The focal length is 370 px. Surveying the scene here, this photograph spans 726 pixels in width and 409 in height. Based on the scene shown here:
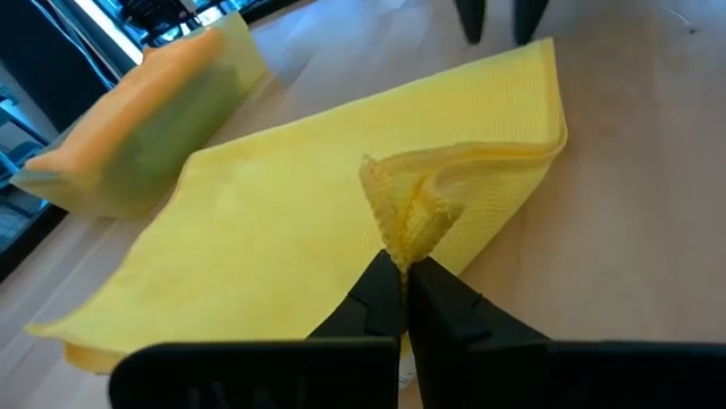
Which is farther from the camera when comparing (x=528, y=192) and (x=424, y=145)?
(x=424, y=145)

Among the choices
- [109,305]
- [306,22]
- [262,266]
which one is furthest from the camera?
[306,22]

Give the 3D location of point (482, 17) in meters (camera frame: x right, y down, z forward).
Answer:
(0.066, -0.107, 0.205)

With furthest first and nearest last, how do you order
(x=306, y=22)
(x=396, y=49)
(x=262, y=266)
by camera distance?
(x=306, y=22) > (x=396, y=49) > (x=262, y=266)

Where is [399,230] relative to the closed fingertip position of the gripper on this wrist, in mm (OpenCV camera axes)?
(-1, -13, -5)

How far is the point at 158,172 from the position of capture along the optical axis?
347mm

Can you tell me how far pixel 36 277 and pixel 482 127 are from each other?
1.418 ft

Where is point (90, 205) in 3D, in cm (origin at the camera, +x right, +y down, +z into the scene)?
(-26.8, -0.3, 35.3)

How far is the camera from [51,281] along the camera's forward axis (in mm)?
334

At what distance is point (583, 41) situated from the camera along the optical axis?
20.8 cm

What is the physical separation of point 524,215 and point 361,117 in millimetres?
134

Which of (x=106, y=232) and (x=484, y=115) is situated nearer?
(x=484, y=115)

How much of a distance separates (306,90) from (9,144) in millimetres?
4016

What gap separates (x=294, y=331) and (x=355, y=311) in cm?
10.1

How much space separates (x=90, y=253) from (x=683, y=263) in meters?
0.42

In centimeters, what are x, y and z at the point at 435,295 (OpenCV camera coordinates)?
(1.4, 1.8, 7.5)

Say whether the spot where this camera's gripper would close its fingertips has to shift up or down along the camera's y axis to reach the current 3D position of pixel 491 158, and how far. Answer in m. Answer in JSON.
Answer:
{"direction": "up", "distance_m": 0.039}

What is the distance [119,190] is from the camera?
324 millimetres

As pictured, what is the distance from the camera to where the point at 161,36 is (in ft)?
8.33

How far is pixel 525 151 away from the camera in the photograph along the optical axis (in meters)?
0.16

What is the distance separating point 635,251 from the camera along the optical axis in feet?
0.41

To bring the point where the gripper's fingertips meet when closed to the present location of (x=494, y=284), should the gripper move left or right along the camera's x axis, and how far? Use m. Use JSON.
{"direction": "right", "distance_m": 0.038}

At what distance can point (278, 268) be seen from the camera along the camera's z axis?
189mm

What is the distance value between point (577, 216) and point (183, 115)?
360mm

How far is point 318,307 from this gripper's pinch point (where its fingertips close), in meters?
0.07

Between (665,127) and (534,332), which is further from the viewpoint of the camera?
(665,127)

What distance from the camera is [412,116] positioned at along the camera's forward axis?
0.23 metres
